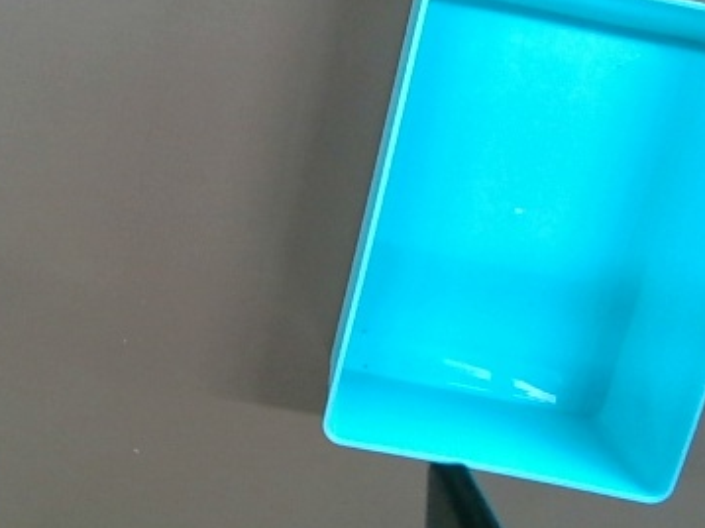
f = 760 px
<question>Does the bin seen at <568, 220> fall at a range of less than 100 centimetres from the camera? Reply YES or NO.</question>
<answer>YES</answer>
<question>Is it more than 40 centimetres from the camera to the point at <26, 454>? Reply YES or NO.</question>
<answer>YES</answer>
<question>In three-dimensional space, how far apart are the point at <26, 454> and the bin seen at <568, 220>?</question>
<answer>47.5 centimetres</answer>
